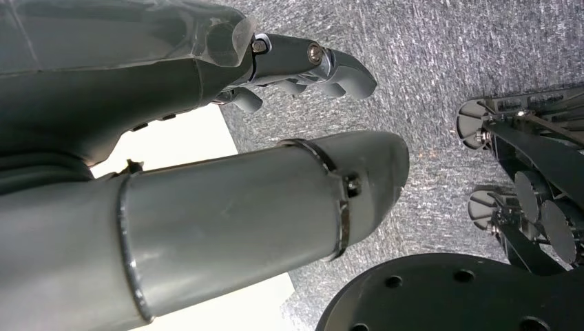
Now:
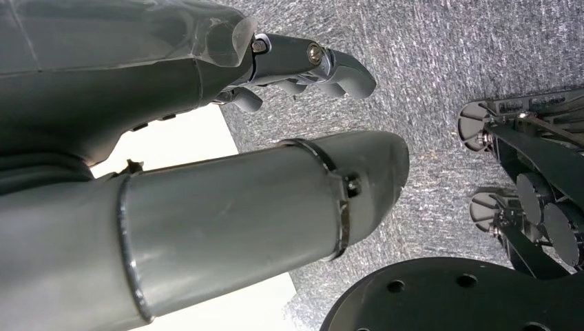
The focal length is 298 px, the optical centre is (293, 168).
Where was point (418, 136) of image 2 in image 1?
[416, 134]
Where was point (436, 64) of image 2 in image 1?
[435, 62]
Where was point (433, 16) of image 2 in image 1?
[432, 13]
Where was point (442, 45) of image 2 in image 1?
[441, 43]
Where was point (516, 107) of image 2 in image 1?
[515, 106]
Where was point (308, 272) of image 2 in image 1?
[307, 270]
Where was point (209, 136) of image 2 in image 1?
[207, 137]
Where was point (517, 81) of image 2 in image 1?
[516, 79]
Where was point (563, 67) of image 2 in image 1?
[562, 65]
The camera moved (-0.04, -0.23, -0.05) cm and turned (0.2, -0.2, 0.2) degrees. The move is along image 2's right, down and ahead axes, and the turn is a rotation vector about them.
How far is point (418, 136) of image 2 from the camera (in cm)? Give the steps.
In image 1: (416, 134)
Lens distortion: small
Corrected for the turn = (416, 134) rotated by (-0.2, 0.2, -0.2) degrees = (417, 135)
Disparity in x = 417 - 418 = -1 px, too small to triangulate
Depth by eye ≈ 63.0 cm
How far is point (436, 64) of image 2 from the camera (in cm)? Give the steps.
In image 1: (435, 62)
Lens distortion: small
Corrected for the turn = (435, 62) rotated by (-0.2, 0.2, -0.2) degrees = (436, 62)
Disparity in y = 62 - 64 = -2 px, too small to triangulate
Depth by eye ≈ 54.3 cm
